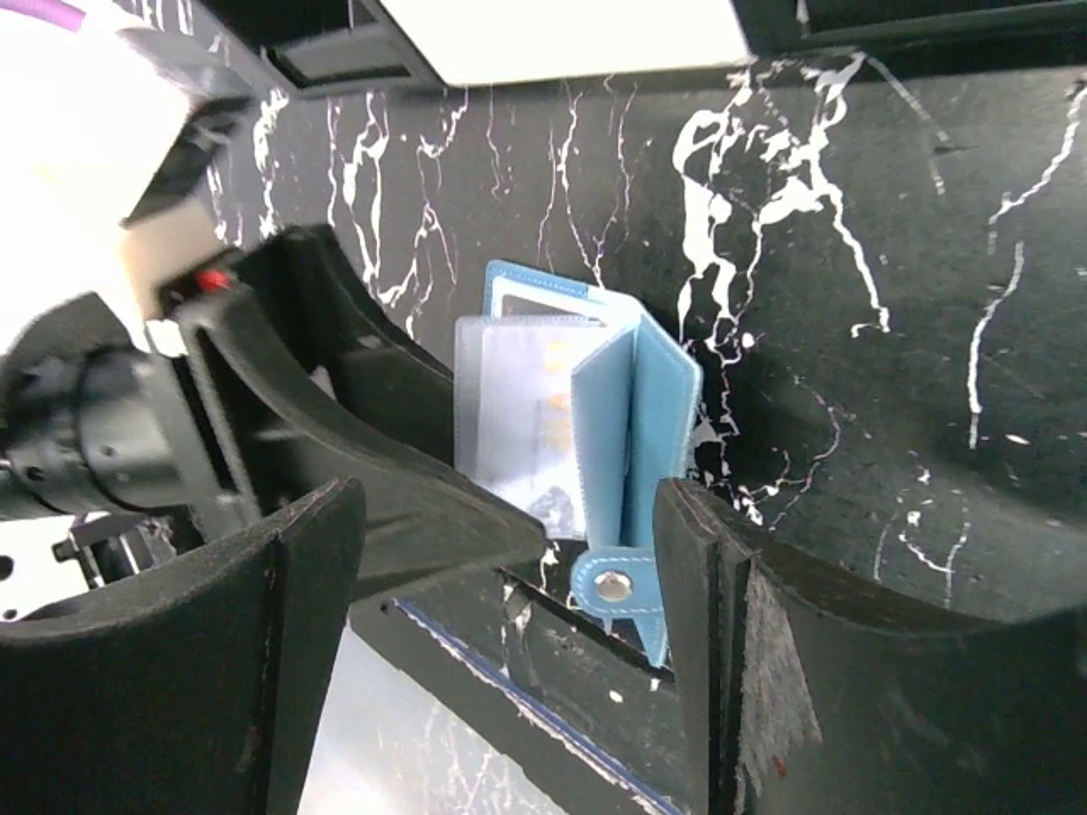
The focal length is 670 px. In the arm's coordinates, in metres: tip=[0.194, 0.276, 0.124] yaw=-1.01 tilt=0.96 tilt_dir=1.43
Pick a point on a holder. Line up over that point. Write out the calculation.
Holder: pixel (632, 433)
Going straight down, the gripper lands at: (668, 427)
Gap right in the picture: about -0.023 m
Gap up in the picture: about -0.012 m
Picture right, in the arm's axes = (cos(yaw), sin(yaw)) = (cos(-1.01), sin(-1.01)) = (0.532, -0.847)
Picture up, in the arm's axes = (-sin(yaw), cos(yaw)) = (0.847, 0.532)
Move = gap right * picture right + gap up * picture up = -0.023 * (0.532, -0.847) + (-0.012) * (0.847, 0.532) = (-0.022, 0.013) m
Target = tip + move = (0.194, 0.276) + (-0.022, 0.013) = (0.172, 0.289) m
Length of the move = sqrt((-0.022)^2 + 0.013^2) = 0.026 m
Lined up before moving (within 0.02 m)? 0.026 >= 0.02, so no
